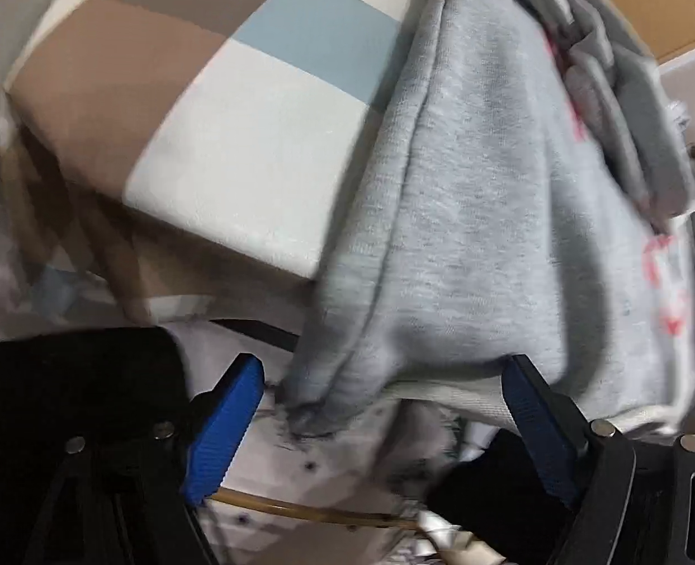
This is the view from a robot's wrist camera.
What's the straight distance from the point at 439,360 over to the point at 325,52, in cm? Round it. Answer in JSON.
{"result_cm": 12}
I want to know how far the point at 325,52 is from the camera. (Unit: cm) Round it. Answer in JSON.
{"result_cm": 11}
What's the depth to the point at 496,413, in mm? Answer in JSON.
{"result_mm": 116}
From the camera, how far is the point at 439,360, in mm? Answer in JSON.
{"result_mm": 110}
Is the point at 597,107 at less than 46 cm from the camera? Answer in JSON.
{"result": true}
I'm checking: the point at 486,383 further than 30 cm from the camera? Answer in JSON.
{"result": false}
